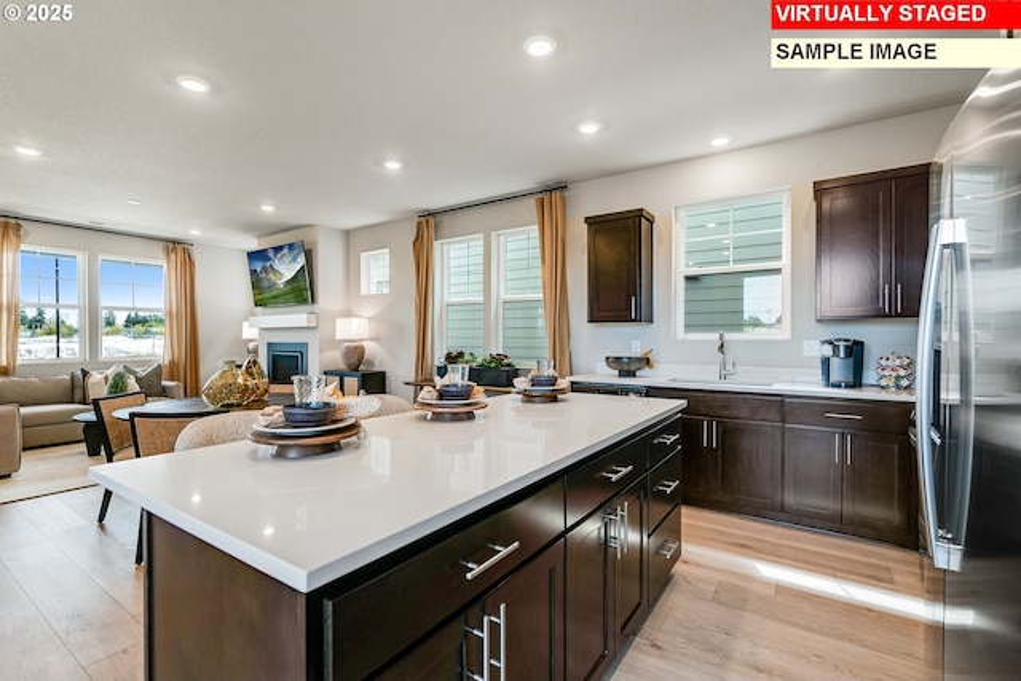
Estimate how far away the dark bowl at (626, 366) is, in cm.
399.0
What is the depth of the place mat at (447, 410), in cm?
184.5
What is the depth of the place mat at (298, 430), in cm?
127.2
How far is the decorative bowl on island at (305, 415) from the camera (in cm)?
129.8
